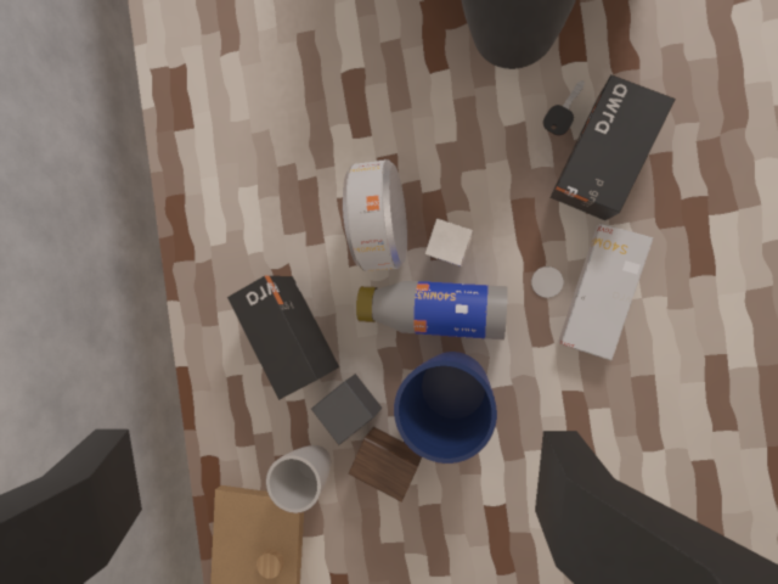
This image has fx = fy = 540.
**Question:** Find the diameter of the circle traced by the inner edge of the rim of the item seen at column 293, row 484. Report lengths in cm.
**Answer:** around 4 centimetres

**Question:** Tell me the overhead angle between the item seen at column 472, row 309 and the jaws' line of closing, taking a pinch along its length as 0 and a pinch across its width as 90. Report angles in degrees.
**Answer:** around 3°

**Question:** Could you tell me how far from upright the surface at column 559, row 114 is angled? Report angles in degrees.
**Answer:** around 90°

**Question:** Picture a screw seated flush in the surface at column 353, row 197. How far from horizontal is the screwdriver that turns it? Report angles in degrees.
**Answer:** around 76°

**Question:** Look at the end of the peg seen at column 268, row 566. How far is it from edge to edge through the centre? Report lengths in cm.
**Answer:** around 2 centimetres

